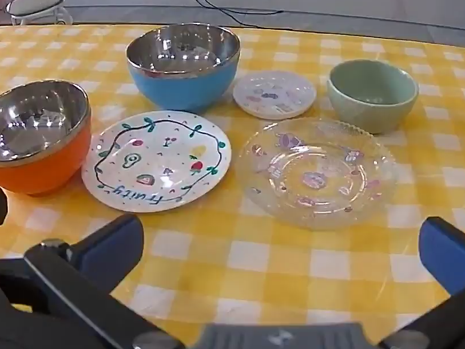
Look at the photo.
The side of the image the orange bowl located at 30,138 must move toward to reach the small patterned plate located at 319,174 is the right.
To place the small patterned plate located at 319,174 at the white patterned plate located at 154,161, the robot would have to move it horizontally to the left in the image.
